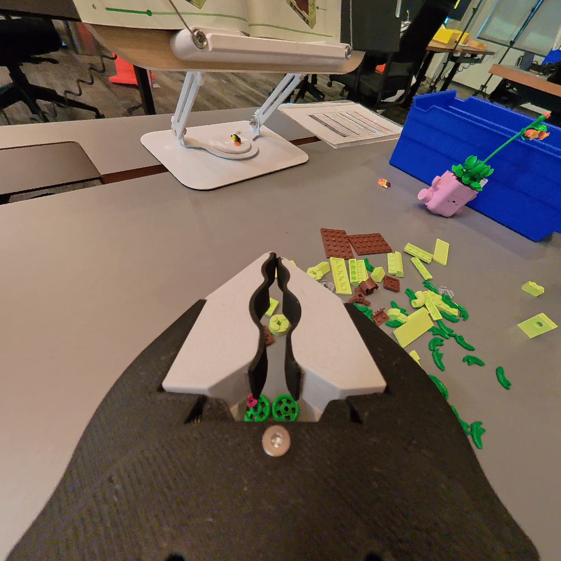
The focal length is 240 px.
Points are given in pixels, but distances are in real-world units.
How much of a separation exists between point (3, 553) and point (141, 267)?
0.173 meters

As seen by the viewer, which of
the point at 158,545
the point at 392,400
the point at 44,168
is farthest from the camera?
the point at 44,168

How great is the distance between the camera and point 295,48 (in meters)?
0.233

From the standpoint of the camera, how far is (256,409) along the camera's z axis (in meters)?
0.159

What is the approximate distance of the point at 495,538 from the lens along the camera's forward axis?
0.039 metres

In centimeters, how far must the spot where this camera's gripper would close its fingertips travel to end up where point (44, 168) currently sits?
32.1

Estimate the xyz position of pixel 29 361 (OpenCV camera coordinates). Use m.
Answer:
(-0.164, 0.053, 0.154)

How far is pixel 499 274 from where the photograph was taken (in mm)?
298

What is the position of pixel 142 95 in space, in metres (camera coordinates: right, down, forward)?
(-0.871, -1.164, 1.485)

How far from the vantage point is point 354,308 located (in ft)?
0.303

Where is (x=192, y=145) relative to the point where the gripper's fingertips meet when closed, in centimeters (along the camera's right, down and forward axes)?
(-12.9, -18.4, 19.5)

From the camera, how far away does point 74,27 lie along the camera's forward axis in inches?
94.58

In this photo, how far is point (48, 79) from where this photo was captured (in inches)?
77.82

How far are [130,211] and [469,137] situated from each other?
469 millimetres

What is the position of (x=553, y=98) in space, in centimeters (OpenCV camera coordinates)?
(125.5, -84.0, 108.3)

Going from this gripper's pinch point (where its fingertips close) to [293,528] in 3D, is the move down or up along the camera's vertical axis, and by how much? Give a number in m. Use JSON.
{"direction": "down", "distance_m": 0.056}

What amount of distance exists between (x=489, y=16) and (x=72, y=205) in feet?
25.902

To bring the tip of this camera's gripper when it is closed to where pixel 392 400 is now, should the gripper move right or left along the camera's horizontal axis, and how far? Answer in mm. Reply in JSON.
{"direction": "right", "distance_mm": 29}

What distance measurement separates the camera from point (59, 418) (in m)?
0.139

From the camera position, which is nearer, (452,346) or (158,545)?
(158,545)

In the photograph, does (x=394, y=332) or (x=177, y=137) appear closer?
(x=394, y=332)

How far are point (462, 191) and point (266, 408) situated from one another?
0.370 metres

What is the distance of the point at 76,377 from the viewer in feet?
0.502

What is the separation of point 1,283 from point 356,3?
463mm

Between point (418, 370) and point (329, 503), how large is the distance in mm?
44

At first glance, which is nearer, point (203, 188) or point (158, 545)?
point (158, 545)

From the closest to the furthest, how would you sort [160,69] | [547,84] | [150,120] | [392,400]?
[392,400], [160,69], [150,120], [547,84]
